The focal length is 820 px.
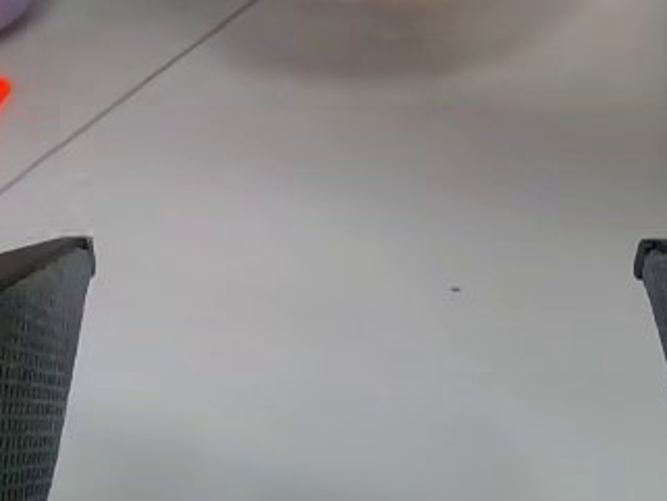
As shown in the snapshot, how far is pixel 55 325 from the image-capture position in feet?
0.290

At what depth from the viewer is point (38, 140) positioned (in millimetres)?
331

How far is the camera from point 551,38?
0.350 meters

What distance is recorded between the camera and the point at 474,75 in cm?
33.4

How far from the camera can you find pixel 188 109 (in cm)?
33.8

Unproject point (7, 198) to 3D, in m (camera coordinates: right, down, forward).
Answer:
(-0.124, -0.020, 0.306)

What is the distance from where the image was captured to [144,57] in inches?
14.65

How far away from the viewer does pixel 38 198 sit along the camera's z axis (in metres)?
0.304

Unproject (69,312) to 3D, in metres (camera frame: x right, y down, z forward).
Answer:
(-0.030, 0.007, 0.094)

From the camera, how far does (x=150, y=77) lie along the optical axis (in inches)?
14.19

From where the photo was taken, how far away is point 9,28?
40.2 centimetres
